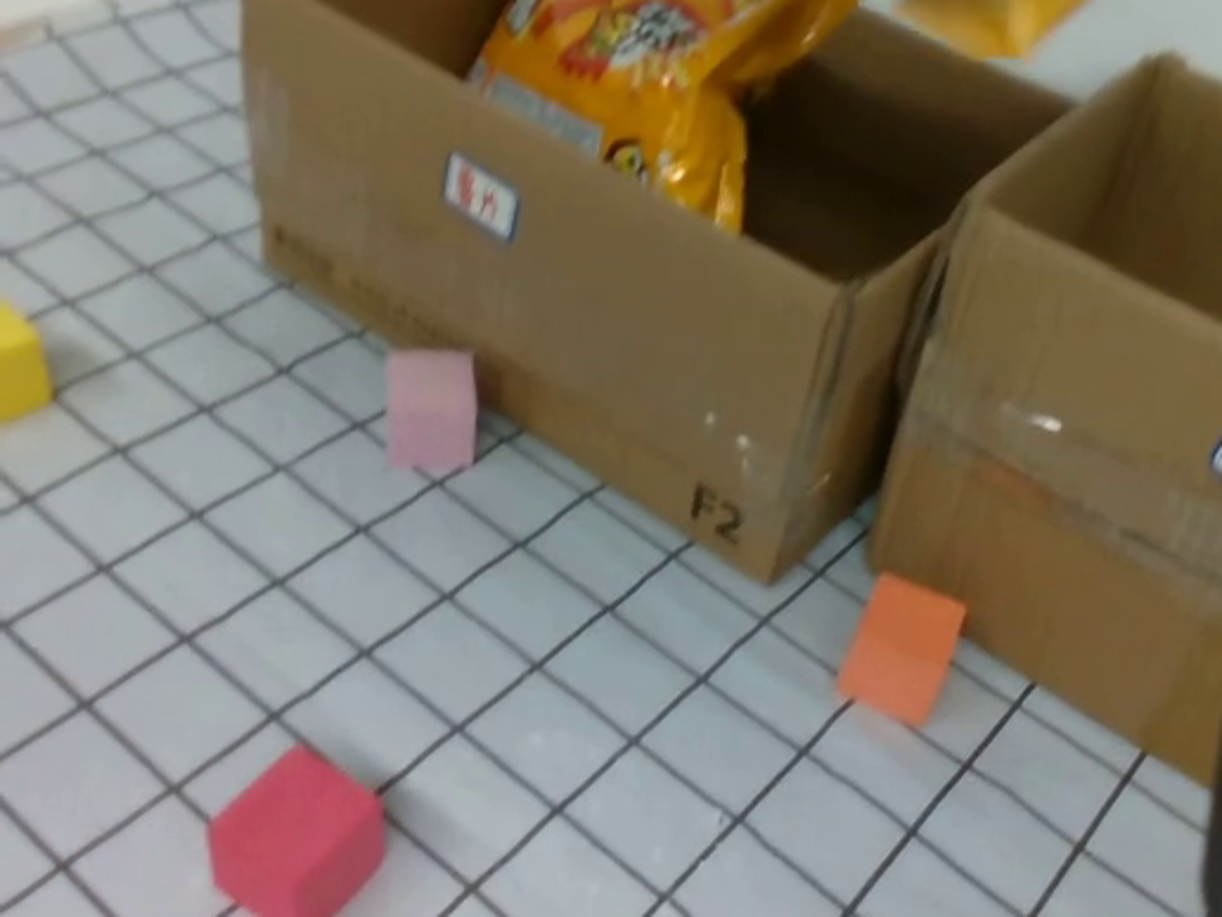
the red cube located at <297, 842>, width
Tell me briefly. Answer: The red cube located at <297, 842> measures 4.8 centimetres across.
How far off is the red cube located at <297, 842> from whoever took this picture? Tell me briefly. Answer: The z-distance from the camera to the red cube located at <297, 842> is 42.6 centimetres.
